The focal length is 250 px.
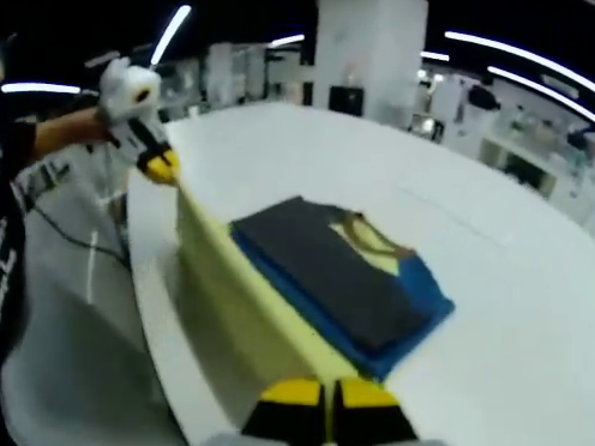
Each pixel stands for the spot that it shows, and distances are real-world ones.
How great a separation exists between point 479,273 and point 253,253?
0.352 meters

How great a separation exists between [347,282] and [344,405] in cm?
23.3

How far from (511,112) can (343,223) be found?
607.5 centimetres

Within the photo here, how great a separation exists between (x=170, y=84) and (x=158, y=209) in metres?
5.717

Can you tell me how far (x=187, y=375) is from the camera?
201 millimetres

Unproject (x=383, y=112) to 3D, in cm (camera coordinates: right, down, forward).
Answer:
(97.5, -136.5, 269.8)

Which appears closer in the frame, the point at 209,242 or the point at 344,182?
the point at 209,242

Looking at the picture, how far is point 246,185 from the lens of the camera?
21.69 inches

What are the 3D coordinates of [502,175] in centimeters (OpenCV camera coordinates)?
(83.2, -23.7, 78.5)

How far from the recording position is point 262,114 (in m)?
1.395

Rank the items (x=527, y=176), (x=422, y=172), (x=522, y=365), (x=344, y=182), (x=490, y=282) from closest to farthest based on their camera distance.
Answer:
(x=522, y=365), (x=490, y=282), (x=344, y=182), (x=422, y=172), (x=527, y=176)

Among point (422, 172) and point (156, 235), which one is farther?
point (422, 172)

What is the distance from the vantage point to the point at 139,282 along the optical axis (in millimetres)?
307

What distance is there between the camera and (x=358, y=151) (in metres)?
0.774

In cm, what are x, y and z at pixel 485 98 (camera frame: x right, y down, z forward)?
(287.9, -217.2, 287.0)

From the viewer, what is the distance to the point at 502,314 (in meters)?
0.248

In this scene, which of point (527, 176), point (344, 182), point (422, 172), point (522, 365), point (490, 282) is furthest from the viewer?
point (527, 176)

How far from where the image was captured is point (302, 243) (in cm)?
36.4

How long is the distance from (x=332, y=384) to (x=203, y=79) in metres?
6.214

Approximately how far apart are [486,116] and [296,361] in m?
2.628

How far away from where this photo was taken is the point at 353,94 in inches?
97.98

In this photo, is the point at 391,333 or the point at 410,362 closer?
the point at 410,362

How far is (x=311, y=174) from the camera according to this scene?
1.974 ft
